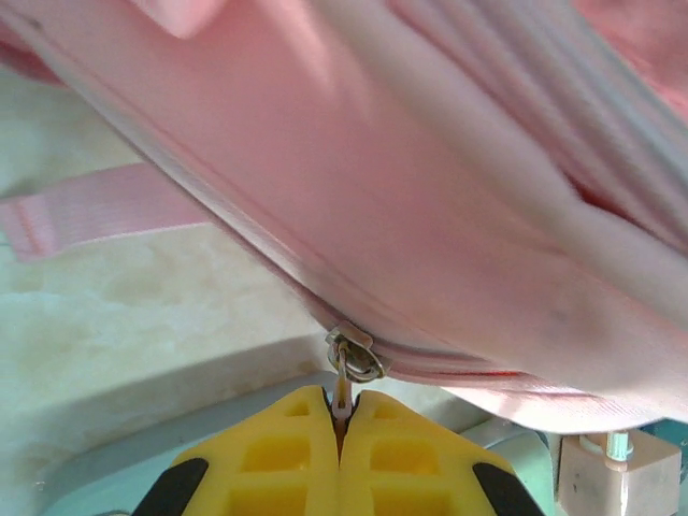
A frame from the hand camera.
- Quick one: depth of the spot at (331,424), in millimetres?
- 76 millimetres
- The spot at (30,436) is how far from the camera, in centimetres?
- 18.5 centimetres
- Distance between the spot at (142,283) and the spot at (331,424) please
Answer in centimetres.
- 15.3 centimetres
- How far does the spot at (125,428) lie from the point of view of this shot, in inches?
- 7.9 inches
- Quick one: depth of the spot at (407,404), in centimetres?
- 27.3 centimetres
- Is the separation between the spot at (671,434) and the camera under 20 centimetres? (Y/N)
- N
